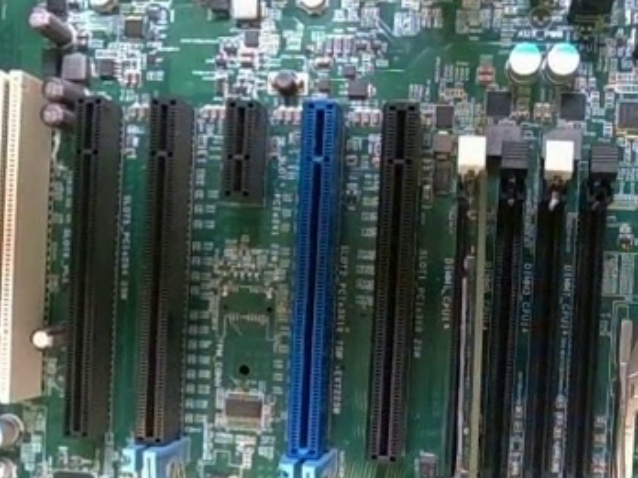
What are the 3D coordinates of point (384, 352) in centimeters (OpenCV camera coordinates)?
(1.6, 2.9, 18.0)

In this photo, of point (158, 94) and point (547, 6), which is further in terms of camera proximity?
point (158, 94)

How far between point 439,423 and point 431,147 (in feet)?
0.235

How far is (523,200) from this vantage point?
0.580ft

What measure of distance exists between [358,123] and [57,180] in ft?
0.276

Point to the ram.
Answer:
(473, 336)

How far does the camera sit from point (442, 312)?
0.183 metres

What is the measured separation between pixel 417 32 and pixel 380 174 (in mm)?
40

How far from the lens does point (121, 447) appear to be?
0.658ft

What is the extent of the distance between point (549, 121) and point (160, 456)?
131mm

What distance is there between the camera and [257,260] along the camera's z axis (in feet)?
0.643

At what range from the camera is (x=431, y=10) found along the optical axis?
0.627 feet

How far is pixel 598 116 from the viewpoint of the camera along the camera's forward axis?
179 mm

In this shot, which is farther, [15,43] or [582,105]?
[15,43]

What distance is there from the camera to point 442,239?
18.5 centimetres

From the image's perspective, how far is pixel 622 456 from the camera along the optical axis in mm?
168

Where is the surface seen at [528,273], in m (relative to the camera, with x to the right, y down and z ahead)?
(0.053, 0.009, 0.178)
